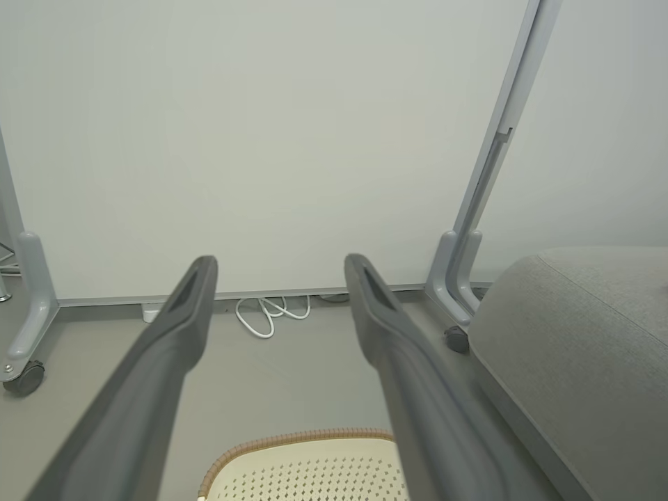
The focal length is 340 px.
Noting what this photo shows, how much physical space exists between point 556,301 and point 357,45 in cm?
54.9

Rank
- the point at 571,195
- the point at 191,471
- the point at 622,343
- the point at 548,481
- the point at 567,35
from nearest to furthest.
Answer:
the point at 622,343 < the point at 191,471 < the point at 548,481 < the point at 567,35 < the point at 571,195

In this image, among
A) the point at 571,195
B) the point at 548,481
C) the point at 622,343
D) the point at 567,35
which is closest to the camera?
the point at 622,343

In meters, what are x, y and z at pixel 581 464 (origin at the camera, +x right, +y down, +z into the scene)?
(0.339, 0.294, 0.495)

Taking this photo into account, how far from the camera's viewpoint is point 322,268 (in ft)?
2.79

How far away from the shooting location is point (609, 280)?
543 mm

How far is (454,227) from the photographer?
91.6cm

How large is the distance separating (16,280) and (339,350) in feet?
2.92

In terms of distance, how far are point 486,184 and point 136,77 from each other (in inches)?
31.37

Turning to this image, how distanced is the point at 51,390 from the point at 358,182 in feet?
2.44

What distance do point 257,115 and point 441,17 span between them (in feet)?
1.29

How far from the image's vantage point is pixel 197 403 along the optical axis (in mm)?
622

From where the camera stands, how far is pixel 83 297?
692 millimetres

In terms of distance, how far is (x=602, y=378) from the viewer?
0.48 meters

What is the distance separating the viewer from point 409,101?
705mm

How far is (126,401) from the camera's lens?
0.06 m

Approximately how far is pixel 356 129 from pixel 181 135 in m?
0.35

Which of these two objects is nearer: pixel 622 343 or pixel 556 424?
pixel 622 343

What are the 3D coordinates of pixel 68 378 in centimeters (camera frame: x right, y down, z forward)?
(-52.0, 25.4, 60.5)

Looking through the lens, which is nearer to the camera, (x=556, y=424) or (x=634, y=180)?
(x=556, y=424)

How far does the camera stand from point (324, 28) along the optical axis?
589mm

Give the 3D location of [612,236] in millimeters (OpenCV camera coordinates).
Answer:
(839, -44, 1099)

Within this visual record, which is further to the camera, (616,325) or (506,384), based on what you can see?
(506,384)
